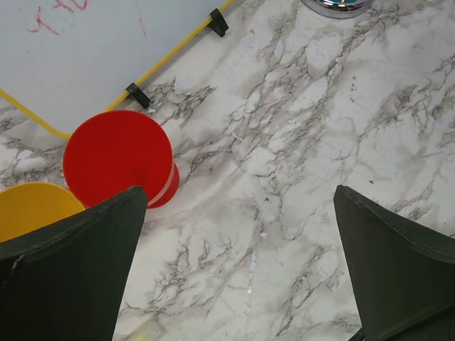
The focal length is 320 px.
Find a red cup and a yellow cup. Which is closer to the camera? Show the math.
Red cup: pixel (119, 150), depth ≈ 28.7 cm
Yellow cup: pixel (27, 207), depth ≈ 25.0 cm
Depths: 25.0 < 28.7
Answer: yellow cup
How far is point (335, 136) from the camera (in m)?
0.457
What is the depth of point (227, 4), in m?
0.440
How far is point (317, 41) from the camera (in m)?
0.479
